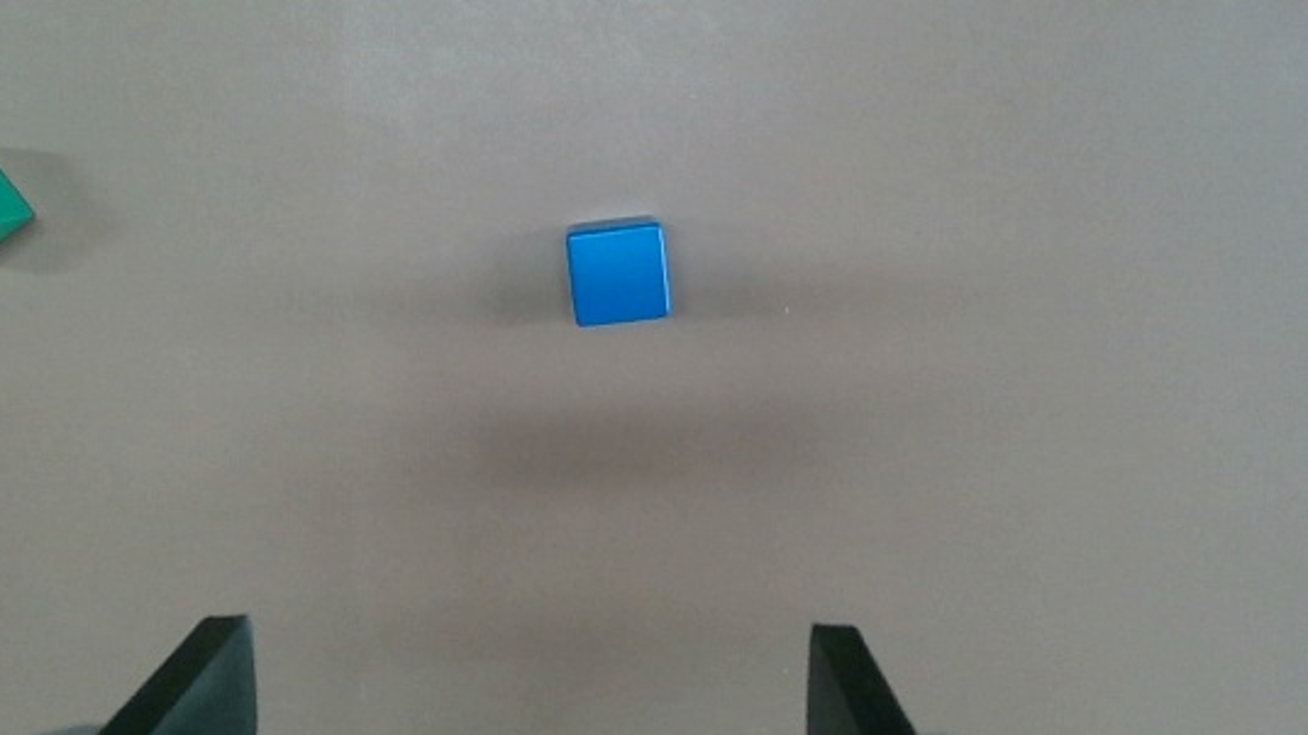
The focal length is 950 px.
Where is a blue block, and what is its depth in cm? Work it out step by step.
Location: (621, 284)
Opposite edges: (613, 223), (623, 320)
Size in pixels = √((623 − 613)² + (320 − 223)²) = 98 px
Actual size ≈ 5.1 cm
Depth = focal length × actual size ÷ size in pixels = 950 × 5.1 ÷ 98 = 49.4 cm
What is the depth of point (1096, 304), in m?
0.546
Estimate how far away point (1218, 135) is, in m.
0.529
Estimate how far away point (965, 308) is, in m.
0.545
